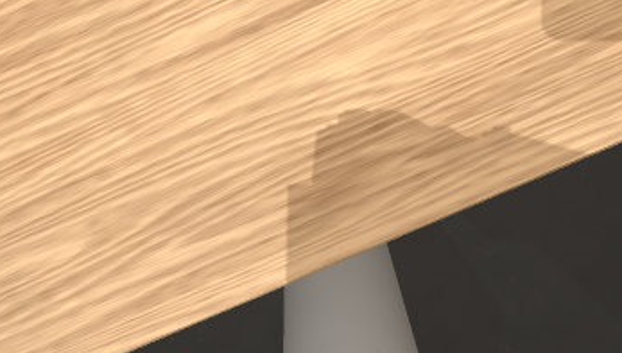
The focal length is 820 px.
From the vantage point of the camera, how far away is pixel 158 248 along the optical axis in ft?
1.331

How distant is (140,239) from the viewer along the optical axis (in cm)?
40.4

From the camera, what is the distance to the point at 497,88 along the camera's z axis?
0.384 m

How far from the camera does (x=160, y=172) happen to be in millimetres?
393
